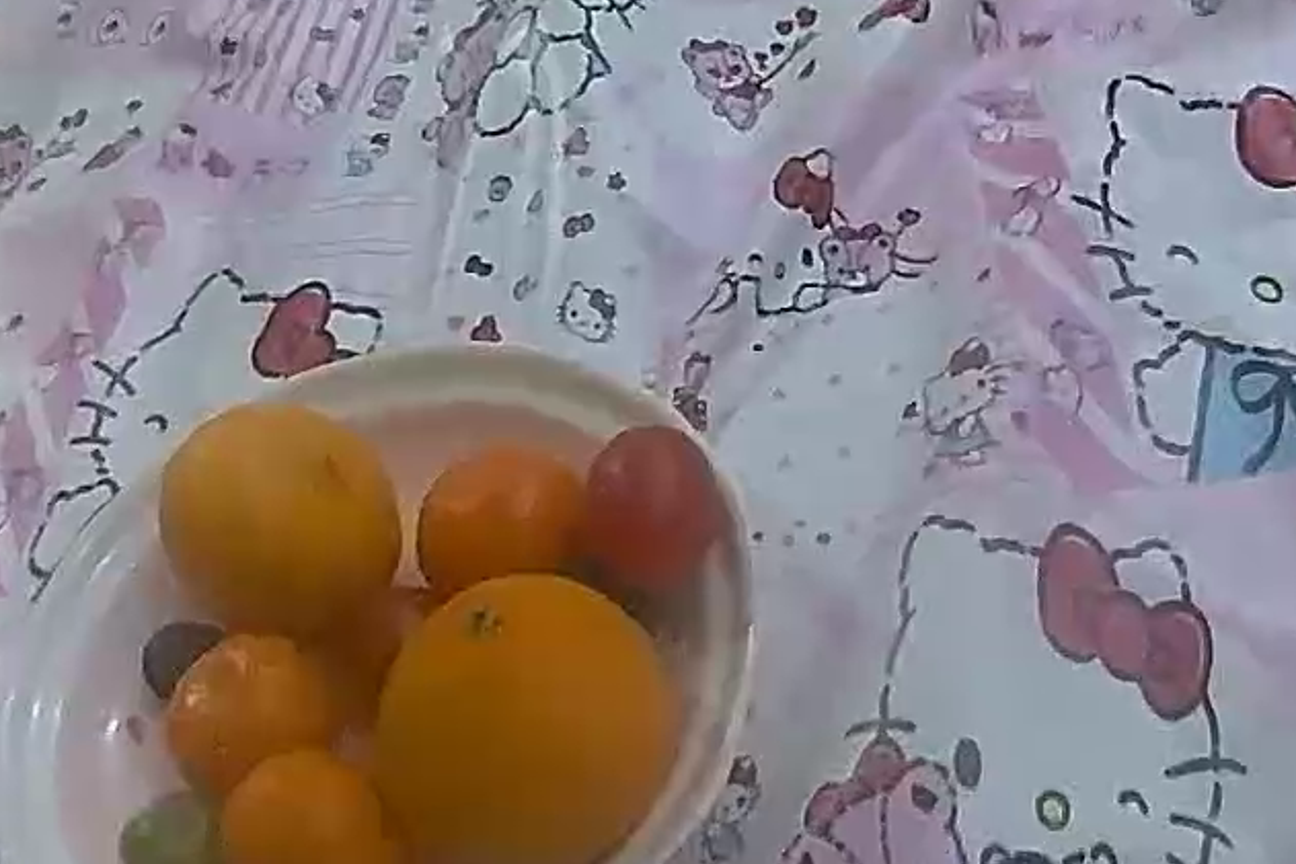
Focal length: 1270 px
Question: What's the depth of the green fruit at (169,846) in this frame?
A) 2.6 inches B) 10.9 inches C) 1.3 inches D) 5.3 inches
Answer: B)

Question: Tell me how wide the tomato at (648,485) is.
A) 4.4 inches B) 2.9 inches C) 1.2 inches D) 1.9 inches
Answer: C)

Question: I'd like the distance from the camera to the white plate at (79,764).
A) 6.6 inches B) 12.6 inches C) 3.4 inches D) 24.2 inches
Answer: B)

